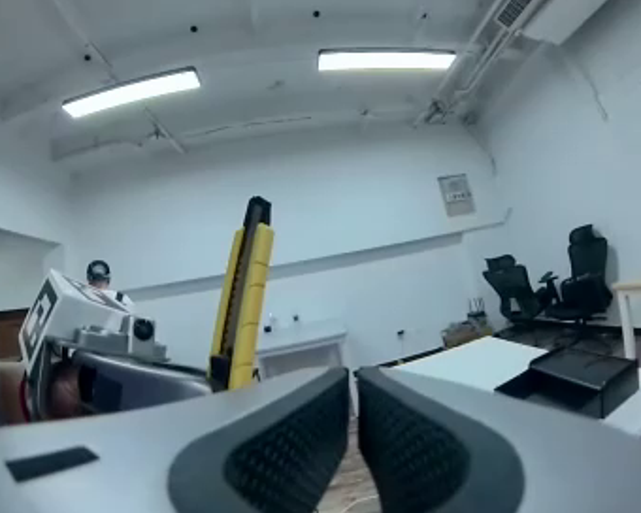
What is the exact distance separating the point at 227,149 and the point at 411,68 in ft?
7.775

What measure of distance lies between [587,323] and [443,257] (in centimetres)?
178.1

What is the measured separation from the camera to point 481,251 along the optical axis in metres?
3.332

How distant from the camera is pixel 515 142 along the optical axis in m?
2.780

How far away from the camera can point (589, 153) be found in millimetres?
1886

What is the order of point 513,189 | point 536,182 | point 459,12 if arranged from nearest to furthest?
point 459,12 → point 536,182 → point 513,189

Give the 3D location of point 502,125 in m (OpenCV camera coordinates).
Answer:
(2.269, -1.617, 2.912)

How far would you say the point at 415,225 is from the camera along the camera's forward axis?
330.2 centimetres

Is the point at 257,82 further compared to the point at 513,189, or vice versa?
the point at 513,189

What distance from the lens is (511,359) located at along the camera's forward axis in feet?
2.909

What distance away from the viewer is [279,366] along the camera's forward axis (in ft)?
10.137

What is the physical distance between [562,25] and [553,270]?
2526mm

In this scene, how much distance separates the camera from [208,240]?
10.453 ft

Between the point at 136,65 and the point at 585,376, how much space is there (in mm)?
3342

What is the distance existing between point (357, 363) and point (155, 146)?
11.397 feet

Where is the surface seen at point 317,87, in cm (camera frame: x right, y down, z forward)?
(-5.9, -183.7, 279.5)

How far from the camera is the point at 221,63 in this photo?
2099 millimetres

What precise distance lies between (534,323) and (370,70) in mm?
3595

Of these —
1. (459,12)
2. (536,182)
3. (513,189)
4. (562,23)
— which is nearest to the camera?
(562,23)

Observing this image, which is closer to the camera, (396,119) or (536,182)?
(536,182)

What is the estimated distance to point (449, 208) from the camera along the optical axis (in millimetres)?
3329

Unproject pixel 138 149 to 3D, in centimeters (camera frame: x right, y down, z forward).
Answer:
(-223.4, -123.4, 303.7)

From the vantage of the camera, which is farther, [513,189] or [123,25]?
[513,189]
